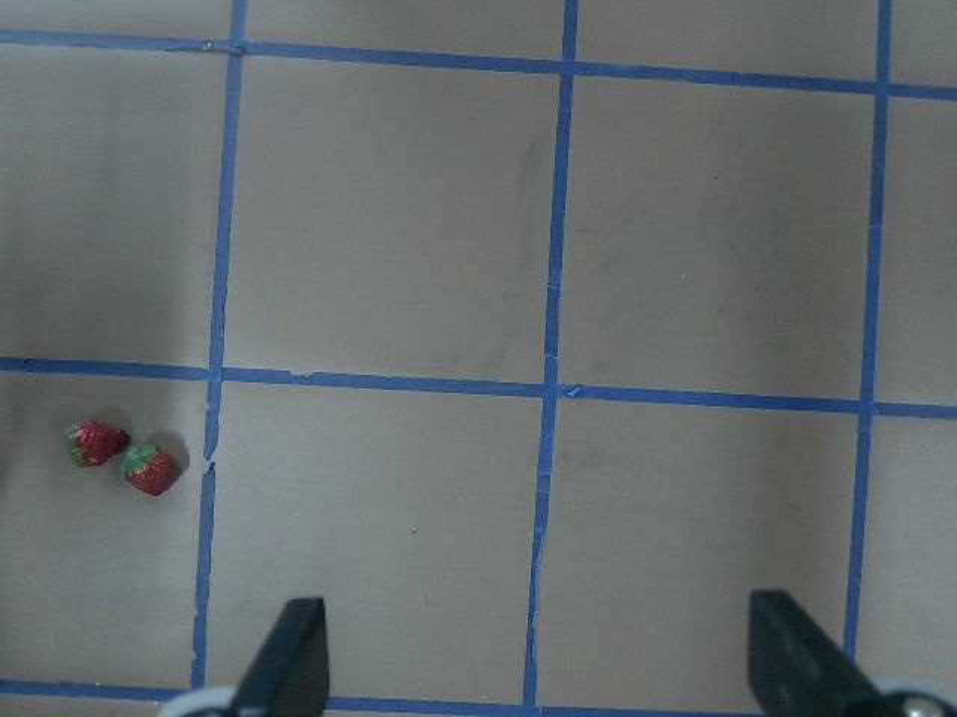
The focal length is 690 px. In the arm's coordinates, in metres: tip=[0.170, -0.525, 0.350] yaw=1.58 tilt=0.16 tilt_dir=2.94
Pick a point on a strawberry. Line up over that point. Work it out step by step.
Strawberry: pixel (94, 441)
Where the gripper would land: (487, 466)
Error right in the picture ~ -0.273 m
Error up in the picture ~ 0.025 m
Picture right, in the arm's axes = (cos(yaw), sin(yaw)) = (cos(1.58), sin(1.58)) = (-0.009, 1.000)
Picture up, in the arm's axes = (-sin(yaw), cos(yaw)) = (-1.000, -0.009)
Move = error right * picture right + error up * picture up = -0.273 * (-0.009, 1.000) + 0.025 * (-1.000, -0.009) = (-0.023, -0.273) m
New position = tip + move = (0.170, -0.525) + (-0.023, -0.273) = (0.147, -0.798) m
Length of the move = sqrt((-0.023)**2 + (-0.273)**2) = 0.274 m
Lined up before moving (within 0.02 m)? 0.274 >= 0.02, so no
